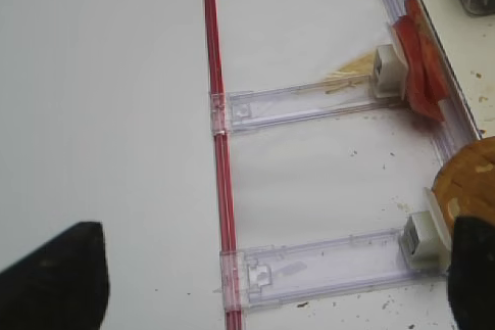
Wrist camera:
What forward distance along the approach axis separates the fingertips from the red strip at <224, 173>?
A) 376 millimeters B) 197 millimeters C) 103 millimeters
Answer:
B
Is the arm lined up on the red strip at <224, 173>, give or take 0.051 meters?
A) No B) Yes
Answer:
A
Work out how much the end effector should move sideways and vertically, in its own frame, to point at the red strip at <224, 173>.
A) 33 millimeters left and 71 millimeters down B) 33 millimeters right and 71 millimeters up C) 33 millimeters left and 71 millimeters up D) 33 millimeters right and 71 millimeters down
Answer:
A
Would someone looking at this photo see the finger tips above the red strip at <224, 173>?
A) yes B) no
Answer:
B
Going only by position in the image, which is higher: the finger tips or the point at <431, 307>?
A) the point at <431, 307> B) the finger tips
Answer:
B
